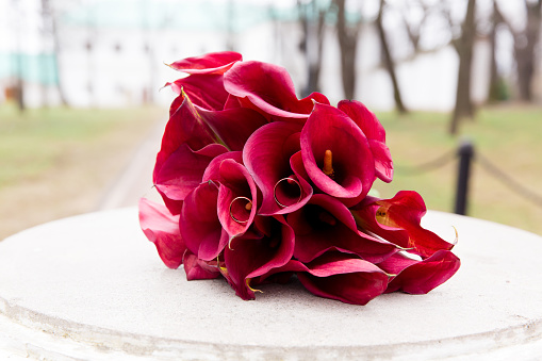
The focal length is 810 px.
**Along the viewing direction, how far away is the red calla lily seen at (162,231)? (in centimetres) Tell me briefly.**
Looks like 64.5 cm.

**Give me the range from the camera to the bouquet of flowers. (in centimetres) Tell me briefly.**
Looks like 57.8 cm.

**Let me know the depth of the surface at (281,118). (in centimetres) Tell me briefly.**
The depth is 58.6 cm.

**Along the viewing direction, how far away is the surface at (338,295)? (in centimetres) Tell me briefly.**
It's roughly 57.1 cm from the lens.

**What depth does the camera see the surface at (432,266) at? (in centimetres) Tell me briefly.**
59.3 cm, roughly.

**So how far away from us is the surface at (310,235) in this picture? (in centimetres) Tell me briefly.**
58.9 cm or so.

